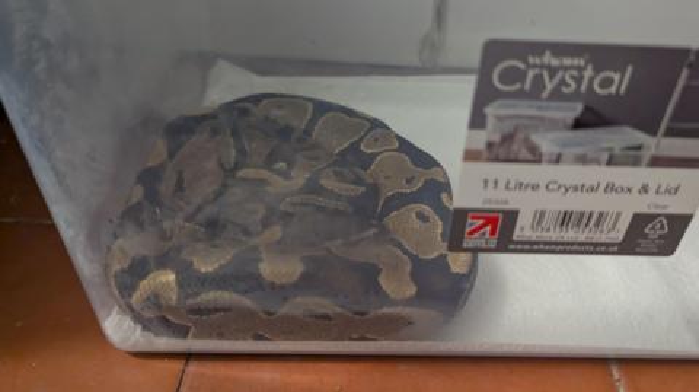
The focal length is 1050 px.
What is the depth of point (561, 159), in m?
0.394
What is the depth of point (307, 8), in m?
0.568
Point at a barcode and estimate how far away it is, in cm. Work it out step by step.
Position in the image: (575, 222)
Opposite edges: (532, 222), (621, 220)
Apparent span = √((621 - 532)² + (222 - 220)²) = 89 px
Real span ≈ 3.5 cm
Distance from the camera = focal length · real span / apparent span = 1050 · 3.5 / 89 = 41.3 cm
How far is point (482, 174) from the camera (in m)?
0.393
